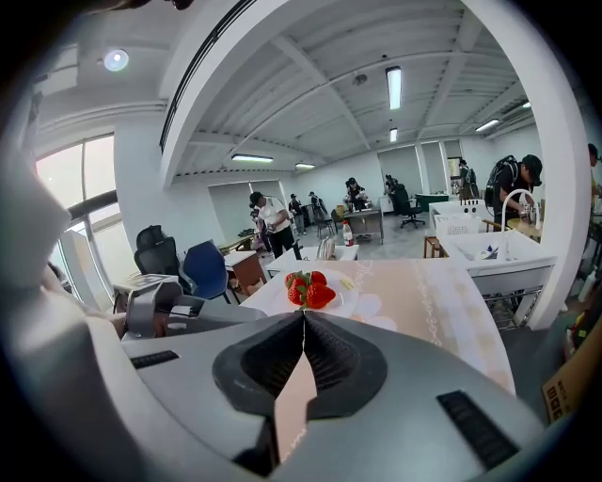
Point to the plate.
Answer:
(345, 296)

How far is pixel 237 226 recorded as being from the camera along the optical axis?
425.7 centimetres

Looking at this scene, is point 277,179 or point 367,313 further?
point 277,179

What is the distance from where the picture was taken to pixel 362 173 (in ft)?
15.225

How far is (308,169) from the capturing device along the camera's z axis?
195.07 inches

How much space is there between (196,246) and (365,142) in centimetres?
501.8

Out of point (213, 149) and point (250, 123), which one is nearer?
point (250, 123)

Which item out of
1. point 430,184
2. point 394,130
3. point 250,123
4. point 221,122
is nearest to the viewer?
point 221,122

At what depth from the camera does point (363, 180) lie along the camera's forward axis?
4.705m

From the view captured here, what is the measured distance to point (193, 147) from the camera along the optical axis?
2045 mm

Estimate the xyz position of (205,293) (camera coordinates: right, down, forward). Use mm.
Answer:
(-907, 472, 1108)

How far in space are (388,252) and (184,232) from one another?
479.6 cm

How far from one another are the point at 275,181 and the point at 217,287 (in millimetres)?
4617

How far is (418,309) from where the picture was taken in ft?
0.752

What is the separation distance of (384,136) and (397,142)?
40.07 inches

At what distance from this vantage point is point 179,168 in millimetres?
2533

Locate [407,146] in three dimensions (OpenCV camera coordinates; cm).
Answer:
(364.0, -336.2, 375.6)

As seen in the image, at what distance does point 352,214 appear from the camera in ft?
9.231
